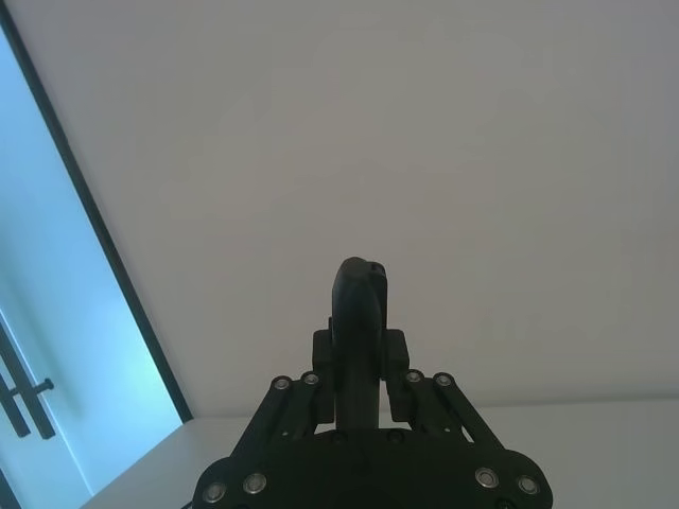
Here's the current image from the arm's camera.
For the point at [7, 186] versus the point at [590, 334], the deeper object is the point at [7, 186].
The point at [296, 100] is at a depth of 592 millimetres.
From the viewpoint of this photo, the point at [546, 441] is 468 millimetres away.
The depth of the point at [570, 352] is 531 millimetres.
